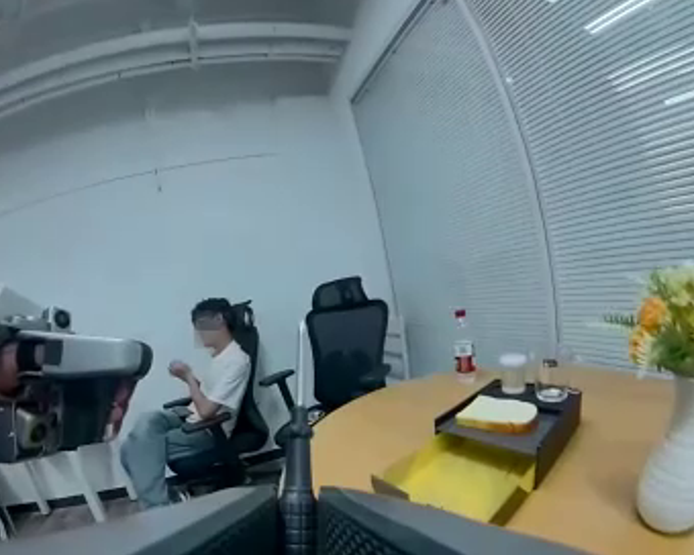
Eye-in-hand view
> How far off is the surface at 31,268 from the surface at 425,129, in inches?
97.2 in
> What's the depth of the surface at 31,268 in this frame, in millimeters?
1406 mm
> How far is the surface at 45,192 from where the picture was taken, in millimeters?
1506 mm
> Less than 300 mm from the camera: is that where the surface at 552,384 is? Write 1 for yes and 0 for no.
0
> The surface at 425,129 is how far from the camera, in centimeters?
153.7 cm
